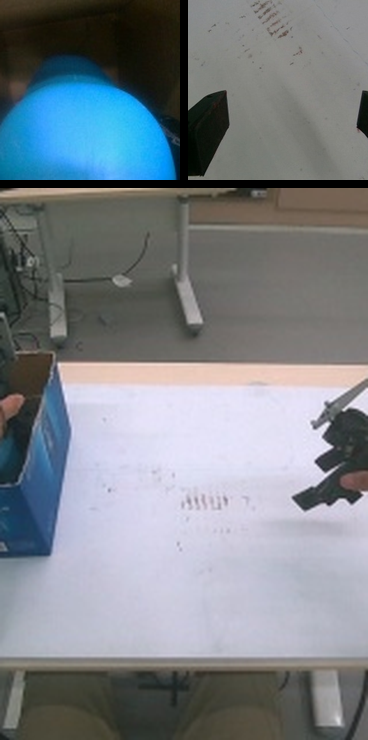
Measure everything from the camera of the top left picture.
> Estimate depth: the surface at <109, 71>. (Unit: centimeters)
It's roughly 23.4 centimeters from the lens.
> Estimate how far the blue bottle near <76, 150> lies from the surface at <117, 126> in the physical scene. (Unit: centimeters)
roughly 1.3 centimeters
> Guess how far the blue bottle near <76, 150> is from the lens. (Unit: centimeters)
That's 6.5 centimeters.
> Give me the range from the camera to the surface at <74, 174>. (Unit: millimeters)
Approximately 63 millimeters.
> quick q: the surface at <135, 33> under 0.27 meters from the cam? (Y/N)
Y
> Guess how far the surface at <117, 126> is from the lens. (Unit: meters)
Close to 0.072 meters.
